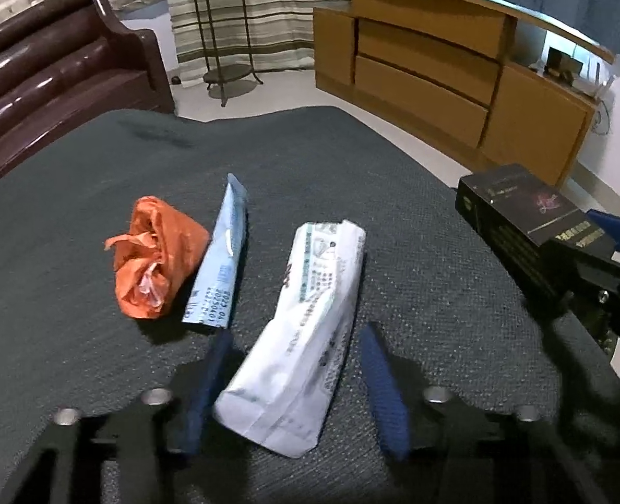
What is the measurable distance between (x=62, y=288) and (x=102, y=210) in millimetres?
66

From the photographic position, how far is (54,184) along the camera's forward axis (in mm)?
222

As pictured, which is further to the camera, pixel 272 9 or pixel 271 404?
pixel 272 9

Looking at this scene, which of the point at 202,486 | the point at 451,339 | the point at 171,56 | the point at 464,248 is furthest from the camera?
the point at 171,56

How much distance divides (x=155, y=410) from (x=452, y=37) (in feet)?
3.716

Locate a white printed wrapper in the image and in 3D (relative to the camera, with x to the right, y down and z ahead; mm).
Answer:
(307, 337), at (-1, 28, 104)

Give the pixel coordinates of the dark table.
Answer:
[4, 347]

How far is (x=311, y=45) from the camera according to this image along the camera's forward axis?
1575 millimetres

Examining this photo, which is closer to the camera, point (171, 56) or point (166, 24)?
point (166, 24)

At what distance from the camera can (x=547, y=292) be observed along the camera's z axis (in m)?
0.121

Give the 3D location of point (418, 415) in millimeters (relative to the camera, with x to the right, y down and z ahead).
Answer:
(28, 42, 71)

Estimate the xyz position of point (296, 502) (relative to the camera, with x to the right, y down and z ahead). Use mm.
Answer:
(-4, 86, 86)

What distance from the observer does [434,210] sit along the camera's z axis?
17.1cm

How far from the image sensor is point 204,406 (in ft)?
0.255

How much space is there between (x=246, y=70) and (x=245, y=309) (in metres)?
1.721

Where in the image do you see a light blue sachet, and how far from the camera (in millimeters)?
(221, 264), 139 millimeters

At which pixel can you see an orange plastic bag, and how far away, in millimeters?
(156, 264), 124 millimeters

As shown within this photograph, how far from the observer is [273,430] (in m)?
0.092

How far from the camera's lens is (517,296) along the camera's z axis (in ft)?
0.431

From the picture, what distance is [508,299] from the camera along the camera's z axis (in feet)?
0.430

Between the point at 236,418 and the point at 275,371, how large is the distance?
0.065 feet
